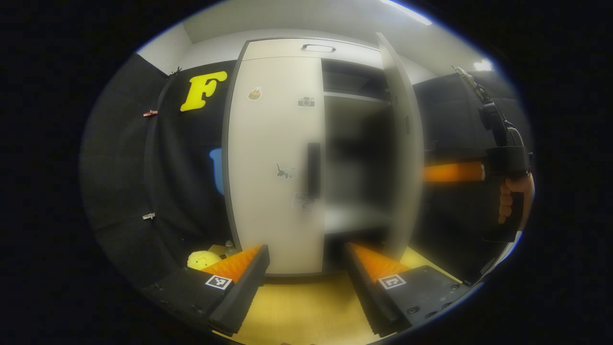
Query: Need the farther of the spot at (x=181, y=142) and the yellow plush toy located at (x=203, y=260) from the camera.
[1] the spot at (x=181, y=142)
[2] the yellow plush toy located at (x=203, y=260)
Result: 1
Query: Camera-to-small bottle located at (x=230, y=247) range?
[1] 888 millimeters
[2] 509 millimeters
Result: 2
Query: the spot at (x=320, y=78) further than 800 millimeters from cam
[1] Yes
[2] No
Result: 2
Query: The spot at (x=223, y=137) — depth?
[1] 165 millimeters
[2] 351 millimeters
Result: 2
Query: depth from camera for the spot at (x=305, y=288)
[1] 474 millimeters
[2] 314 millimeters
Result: 1
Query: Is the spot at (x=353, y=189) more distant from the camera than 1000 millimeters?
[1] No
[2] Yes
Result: 1
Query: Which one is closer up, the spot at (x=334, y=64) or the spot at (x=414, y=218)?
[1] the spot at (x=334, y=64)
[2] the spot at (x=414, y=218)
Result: 2
